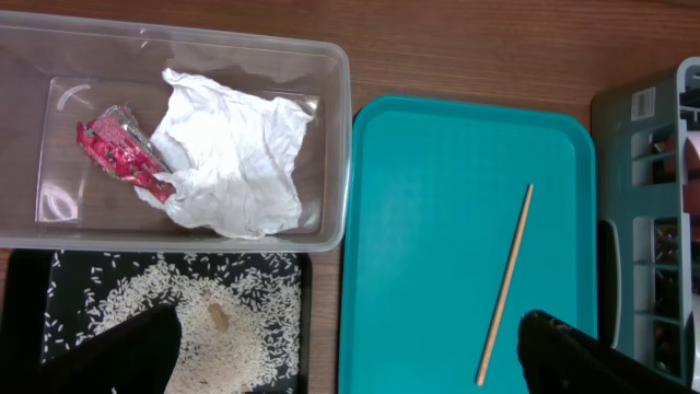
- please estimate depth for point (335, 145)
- Close to 35.0 cm.
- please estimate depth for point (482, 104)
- Close to 42.9 cm.
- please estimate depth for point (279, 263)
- Close to 38.5 cm.
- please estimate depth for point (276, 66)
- Close to 35.1 cm.
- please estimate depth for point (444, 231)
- Close to 41.7 cm.
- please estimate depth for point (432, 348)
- Close to 40.0 cm.
